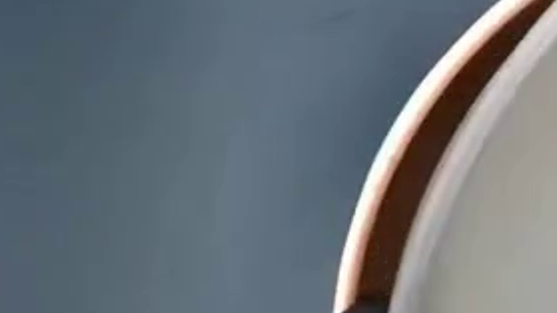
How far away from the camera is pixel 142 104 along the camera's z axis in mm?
281

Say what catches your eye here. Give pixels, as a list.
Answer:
- orange bowl (382, 228)

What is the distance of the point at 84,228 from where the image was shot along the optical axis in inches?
11.48

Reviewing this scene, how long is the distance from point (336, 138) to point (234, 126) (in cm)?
4.1

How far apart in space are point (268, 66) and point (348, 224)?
0.071 metres

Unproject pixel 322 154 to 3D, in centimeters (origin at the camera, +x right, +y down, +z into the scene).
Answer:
(1.9, -0.1, 26.7)

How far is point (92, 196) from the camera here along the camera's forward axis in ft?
0.950

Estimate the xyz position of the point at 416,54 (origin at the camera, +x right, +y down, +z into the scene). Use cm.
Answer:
(5.5, -4.1, 25.6)

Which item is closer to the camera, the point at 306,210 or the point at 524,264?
the point at 524,264

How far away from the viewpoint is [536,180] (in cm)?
10.9

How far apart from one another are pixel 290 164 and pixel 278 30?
0.053 metres

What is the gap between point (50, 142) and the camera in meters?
0.291

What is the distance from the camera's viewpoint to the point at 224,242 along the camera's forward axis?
27.9cm

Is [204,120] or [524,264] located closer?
[524,264]

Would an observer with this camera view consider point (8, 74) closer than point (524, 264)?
No

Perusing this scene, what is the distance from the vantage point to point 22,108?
29.2 cm

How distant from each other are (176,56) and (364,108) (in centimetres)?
7.7

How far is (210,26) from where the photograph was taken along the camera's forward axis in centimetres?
27.2
